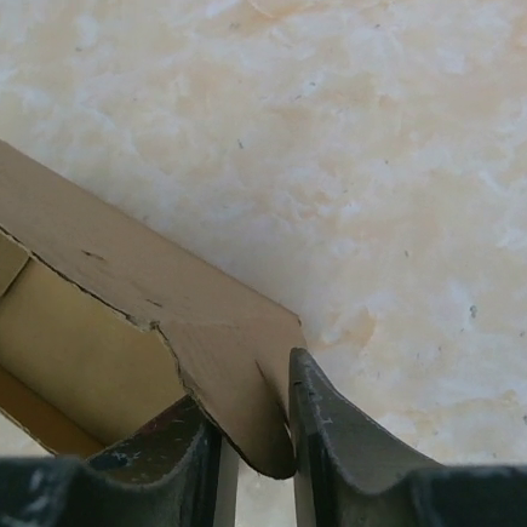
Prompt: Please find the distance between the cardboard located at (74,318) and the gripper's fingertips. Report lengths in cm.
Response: 16.8 centimeters

